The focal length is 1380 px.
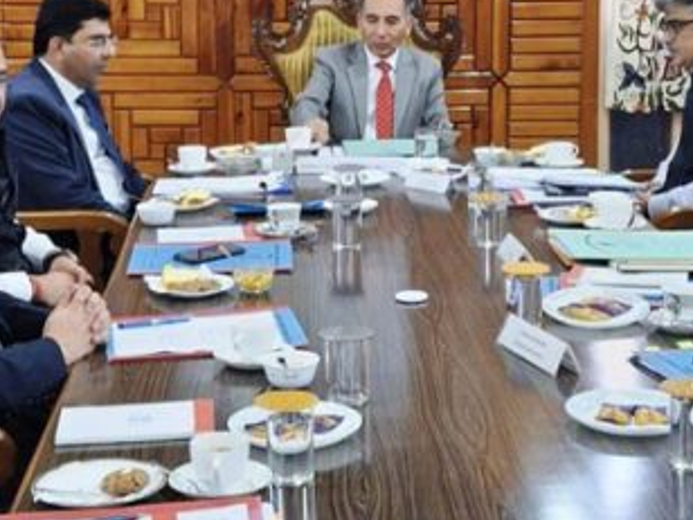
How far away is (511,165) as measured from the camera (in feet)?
12.7

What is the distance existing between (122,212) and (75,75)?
0.41 m

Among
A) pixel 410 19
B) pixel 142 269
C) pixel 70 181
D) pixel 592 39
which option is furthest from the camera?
pixel 592 39

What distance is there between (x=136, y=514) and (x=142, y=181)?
113 inches

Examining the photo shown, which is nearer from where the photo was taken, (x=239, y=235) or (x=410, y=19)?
(x=239, y=235)

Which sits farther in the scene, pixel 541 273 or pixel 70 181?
pixel 70 181

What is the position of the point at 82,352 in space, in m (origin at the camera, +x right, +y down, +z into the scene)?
(-0.41, 0.14, 2.16)

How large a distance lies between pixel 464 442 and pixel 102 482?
439 mm

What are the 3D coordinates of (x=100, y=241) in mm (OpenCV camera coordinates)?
(-660, -50, 3750)

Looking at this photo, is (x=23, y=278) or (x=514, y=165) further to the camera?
(x=514, y=165)

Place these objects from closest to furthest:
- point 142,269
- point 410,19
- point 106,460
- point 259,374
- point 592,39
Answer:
point 106,460
point 259,374
point 142,269
point 410,19
point 592,39

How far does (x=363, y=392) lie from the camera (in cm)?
186

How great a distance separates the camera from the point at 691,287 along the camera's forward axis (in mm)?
2341

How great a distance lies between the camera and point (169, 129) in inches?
222

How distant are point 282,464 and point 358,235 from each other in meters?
1.44

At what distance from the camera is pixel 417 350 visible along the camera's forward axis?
2102mm

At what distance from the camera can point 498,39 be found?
18.3 ft

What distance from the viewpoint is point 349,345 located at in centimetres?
185

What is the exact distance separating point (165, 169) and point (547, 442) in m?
4.13

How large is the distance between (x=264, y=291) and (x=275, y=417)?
0.91m

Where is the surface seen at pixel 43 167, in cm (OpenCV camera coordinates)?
(-79, -24, 365)

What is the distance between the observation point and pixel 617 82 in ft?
18.0

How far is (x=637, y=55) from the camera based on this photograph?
542cm
